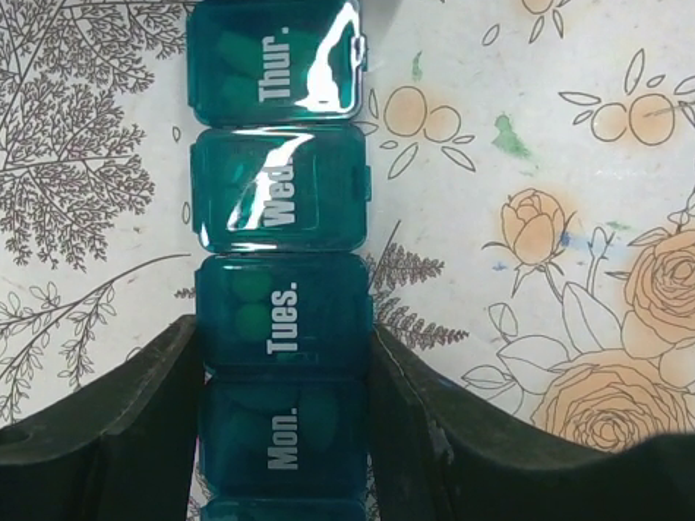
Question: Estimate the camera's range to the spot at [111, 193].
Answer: 15.2 centimeters

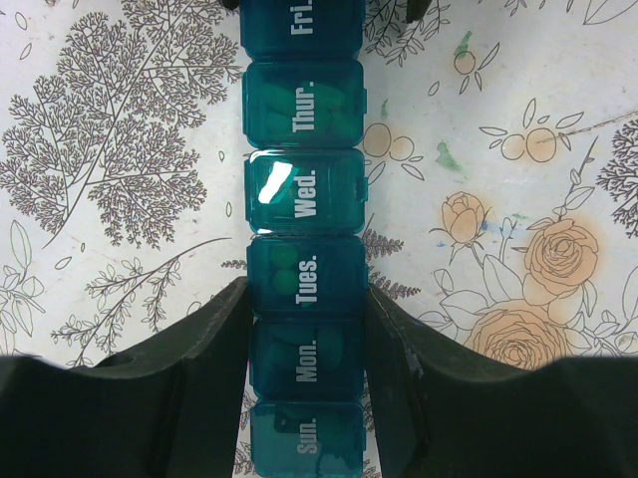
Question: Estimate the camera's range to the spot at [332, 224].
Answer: 12.9 centimeters

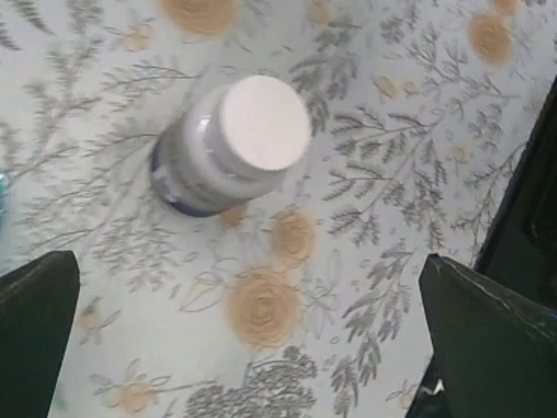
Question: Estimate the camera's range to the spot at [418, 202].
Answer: 36.9 centimeters

